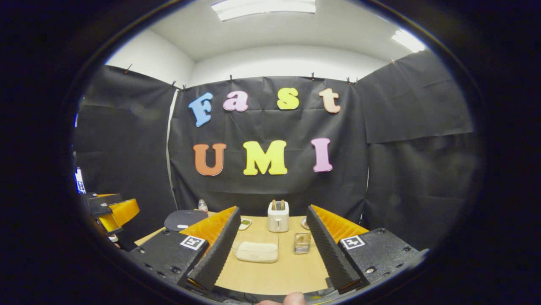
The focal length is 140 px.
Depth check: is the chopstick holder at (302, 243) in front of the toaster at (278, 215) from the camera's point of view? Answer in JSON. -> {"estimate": true}
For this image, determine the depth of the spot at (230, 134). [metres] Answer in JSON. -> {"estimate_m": 1.136}
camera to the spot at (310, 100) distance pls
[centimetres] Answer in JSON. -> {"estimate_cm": 117.9}
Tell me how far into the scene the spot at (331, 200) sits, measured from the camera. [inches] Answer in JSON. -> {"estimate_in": 41.5}
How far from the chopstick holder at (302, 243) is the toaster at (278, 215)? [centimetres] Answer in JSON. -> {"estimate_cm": 24.4}
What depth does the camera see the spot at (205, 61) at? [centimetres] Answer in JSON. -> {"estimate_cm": 162.1}
